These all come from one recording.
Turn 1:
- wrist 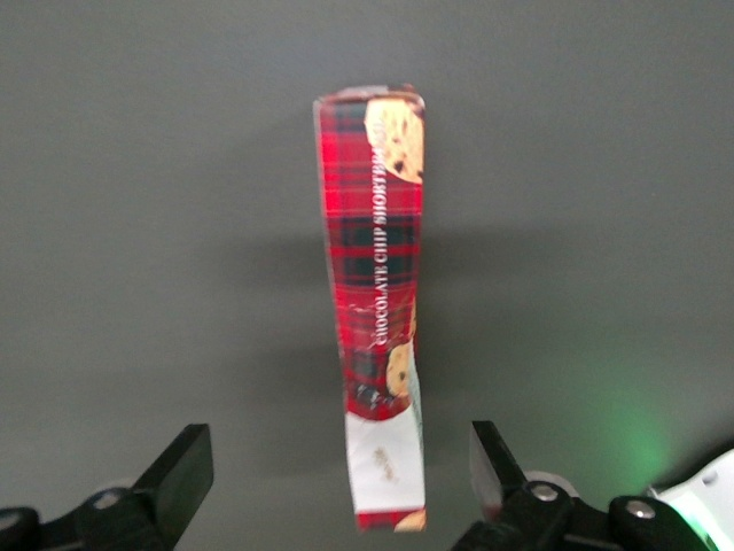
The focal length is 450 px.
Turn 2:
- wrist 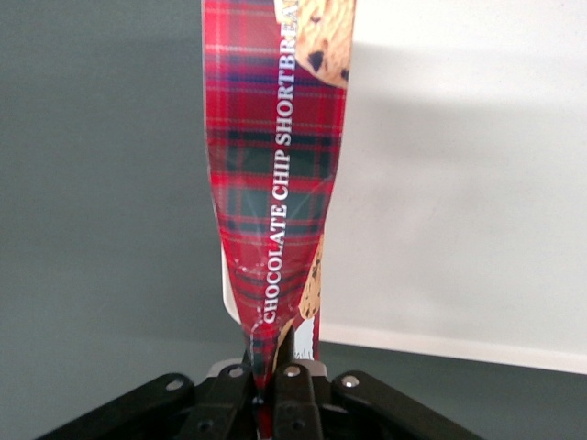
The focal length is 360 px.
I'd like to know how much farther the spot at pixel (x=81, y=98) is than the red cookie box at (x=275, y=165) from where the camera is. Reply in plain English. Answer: Subtracting the depth of the red cookie box at (x=275, y=165) from that of the spot at pixel (x=81, y=98) gives 0.145 meters.
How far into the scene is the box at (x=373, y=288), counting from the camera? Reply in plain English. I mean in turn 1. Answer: Seen from the camera, the box at (x=373, y=288) lies at a depth of 0.202 meters.
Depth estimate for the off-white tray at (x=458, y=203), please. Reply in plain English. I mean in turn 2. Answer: The photo places the off-white tray at (x=458, y=203) at a depth of 0.249 meters.
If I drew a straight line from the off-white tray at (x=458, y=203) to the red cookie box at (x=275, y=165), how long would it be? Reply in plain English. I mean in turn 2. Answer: The red cookie box at (x=275, y=165) lies at a distance from the off-white tray at (x=458, y=203) of about 0.193 meters.
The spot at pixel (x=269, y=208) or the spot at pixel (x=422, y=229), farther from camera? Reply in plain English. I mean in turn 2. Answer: Comparing the spot at pixel (x=269, y=208) with the spot at pixel (x=422, y=229), the object at greater depth is the spot at pixel (x=422, y=229).
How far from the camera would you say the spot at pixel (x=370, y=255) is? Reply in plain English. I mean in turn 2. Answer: The distance from the camera to the spot at pixel (x=370, y=255) is 0.276 meters.
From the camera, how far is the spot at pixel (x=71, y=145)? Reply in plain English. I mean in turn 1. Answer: The spot at pixel (x=71, y=145) sits 0.256 meters from the camera.
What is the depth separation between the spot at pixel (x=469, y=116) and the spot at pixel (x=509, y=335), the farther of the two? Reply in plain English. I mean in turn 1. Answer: The difference in camera distance, the spot at pixel (x=509, y=335) minus the spot at pixel (x=469, y=116), is 0.062 meters.
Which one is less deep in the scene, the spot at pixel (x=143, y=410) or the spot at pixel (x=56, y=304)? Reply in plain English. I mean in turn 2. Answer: The spot at pixel (x=143, y=410) and the spot at pixel (x=56, y=304) differ in depth, and the closer of them is the spot at pixel (x=143, y=410).
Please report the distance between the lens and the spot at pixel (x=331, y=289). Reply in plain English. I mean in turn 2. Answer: In camera coordinates, the spot at pixel (x=331, y=289) has a depth of 0.294 meters.
